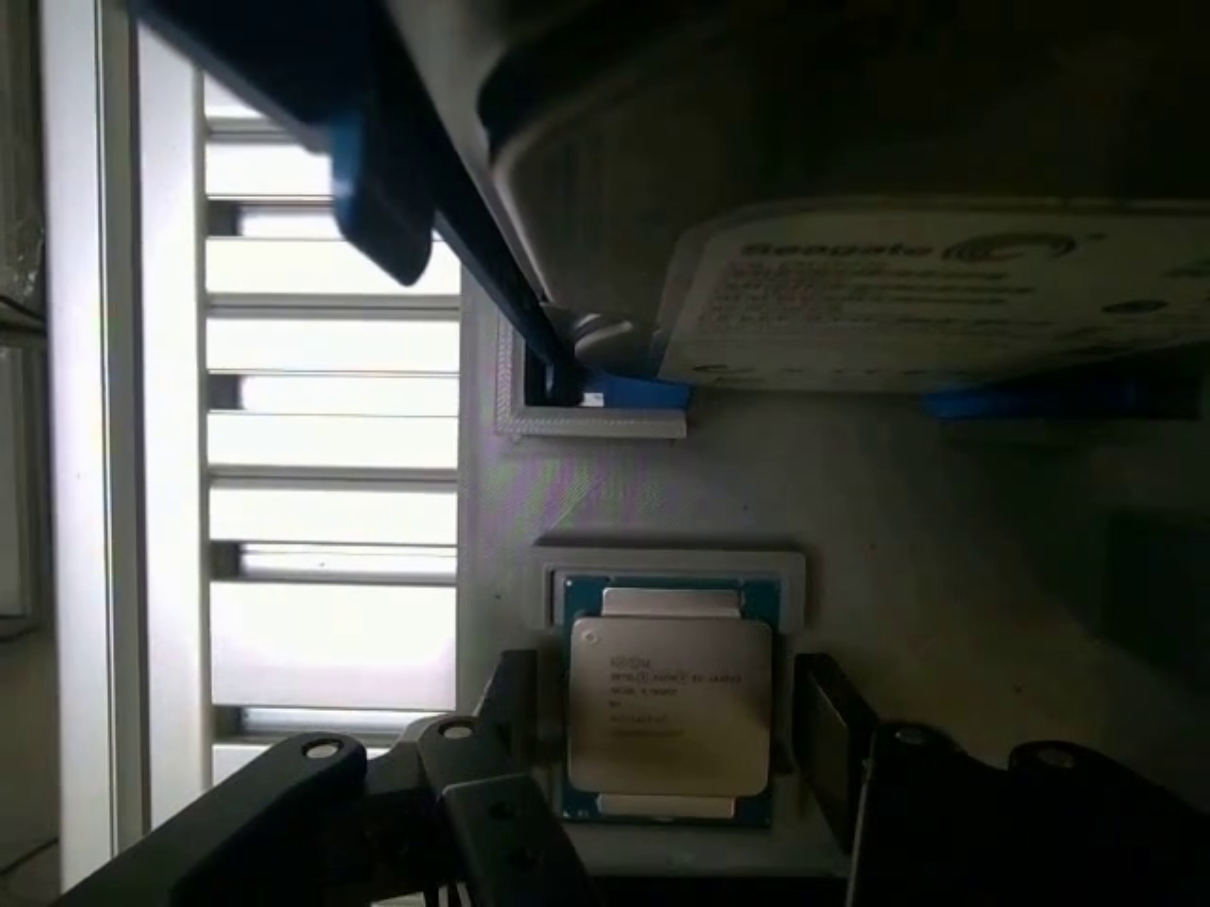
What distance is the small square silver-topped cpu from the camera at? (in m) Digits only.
0.15
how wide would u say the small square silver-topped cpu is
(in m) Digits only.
0.04
